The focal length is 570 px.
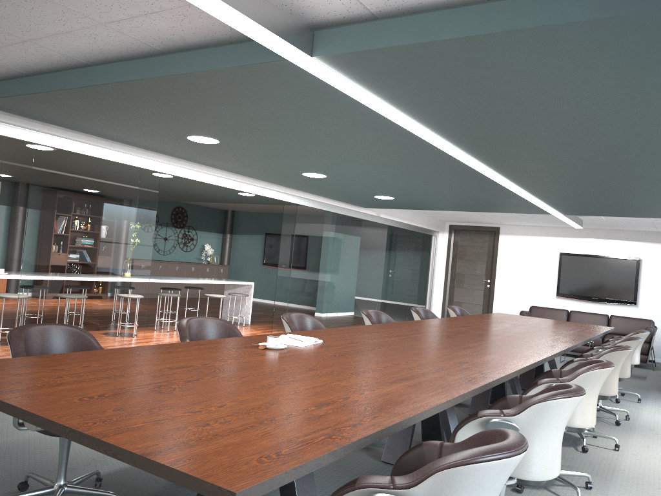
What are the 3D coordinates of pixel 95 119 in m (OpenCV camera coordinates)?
(-1.71, -0.93, 4.16)

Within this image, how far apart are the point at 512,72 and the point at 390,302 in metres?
7.88

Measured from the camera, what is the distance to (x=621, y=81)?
7.83 feet

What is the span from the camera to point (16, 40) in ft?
10.1

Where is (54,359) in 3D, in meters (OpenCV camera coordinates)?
(-1.04, 0.42, 2.16)

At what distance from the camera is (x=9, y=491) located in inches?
102

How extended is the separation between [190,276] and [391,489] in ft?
40.9

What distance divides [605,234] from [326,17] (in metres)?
9.22

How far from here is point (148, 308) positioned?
10429 mm

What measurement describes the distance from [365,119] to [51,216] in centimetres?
282

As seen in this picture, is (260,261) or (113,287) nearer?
(113,287)

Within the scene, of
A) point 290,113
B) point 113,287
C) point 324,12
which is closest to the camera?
point 324,12

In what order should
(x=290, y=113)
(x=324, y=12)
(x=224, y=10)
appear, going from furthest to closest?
(x=290, y=113), (x=324, y=12), (x=224, y=10)

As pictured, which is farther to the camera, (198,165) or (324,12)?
(198,165)

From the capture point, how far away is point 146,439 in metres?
1.37

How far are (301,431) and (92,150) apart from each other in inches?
162

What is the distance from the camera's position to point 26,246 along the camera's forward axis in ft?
14.8

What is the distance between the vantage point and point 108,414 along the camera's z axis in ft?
5.05

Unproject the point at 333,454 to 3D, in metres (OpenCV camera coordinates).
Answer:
(0.01, 0.51, 1.42)

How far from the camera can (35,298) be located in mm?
4601

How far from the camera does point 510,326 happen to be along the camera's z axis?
18.2 ft

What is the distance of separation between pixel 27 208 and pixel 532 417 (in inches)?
158

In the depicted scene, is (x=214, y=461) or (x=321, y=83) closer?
(x=214, y=461)
